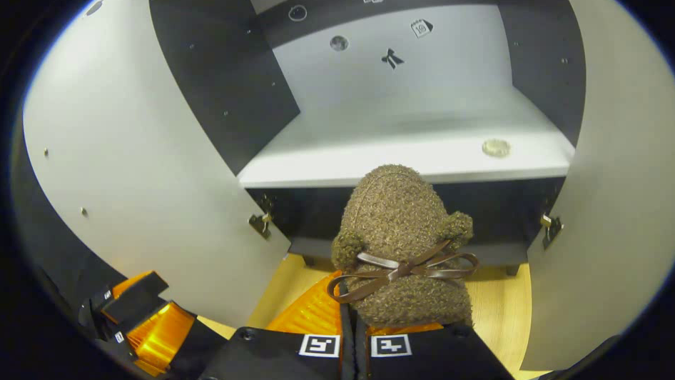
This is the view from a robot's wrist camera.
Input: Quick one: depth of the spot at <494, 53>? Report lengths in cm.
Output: 28.0 cm
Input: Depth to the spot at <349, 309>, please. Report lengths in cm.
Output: 9.4 cm
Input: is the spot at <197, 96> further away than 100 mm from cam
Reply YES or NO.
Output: YES
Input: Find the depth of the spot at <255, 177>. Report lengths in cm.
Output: 34.1 cm
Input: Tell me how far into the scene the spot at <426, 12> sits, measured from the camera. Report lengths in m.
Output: 0.269 m
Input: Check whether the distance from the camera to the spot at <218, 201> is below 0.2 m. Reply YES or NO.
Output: NO
